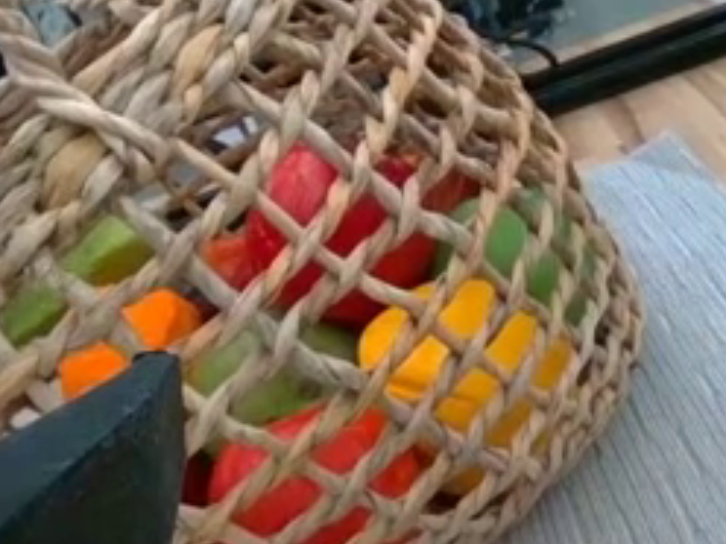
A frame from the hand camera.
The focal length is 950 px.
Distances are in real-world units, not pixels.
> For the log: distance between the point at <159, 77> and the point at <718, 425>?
0.245 meters
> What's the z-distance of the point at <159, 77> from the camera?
0.255 meters
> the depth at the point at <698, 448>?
0.354 meters
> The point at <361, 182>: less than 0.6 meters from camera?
yes
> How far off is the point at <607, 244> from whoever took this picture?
0.358 meters
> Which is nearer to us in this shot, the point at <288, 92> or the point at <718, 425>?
the point at <288, 92>
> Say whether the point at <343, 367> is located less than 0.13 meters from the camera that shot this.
no
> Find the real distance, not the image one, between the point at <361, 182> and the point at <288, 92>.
0.035 meters
